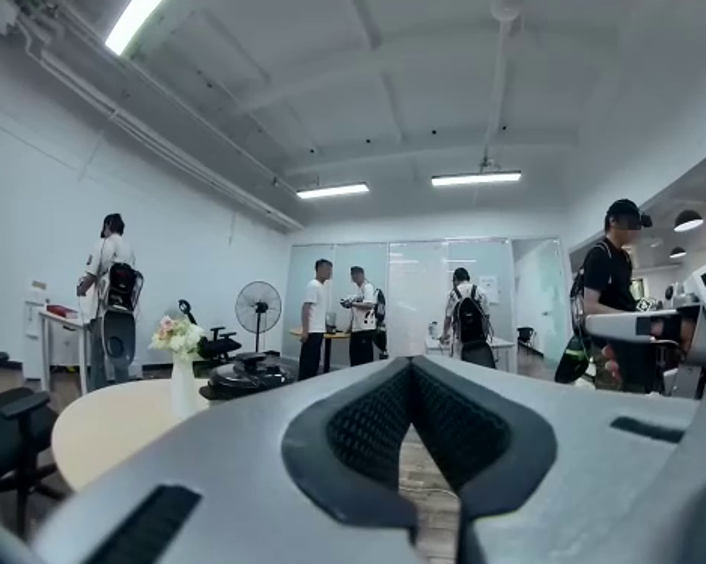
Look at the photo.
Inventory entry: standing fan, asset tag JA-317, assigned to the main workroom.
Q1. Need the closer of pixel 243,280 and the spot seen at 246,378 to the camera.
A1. spot seen at 246,378

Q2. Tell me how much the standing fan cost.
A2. Can't tell from the photo

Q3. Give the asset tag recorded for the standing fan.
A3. The asset tag recorded for the standing fan is JA-317.

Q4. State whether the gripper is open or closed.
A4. The gripper's jaws look closed at the tips, with a gap between them nearer the camera.

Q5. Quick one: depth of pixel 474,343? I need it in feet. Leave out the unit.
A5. 6.4

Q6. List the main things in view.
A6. People, backpacks, fan, flowers in a vase, tables, chairs, ceiling lights, gripper

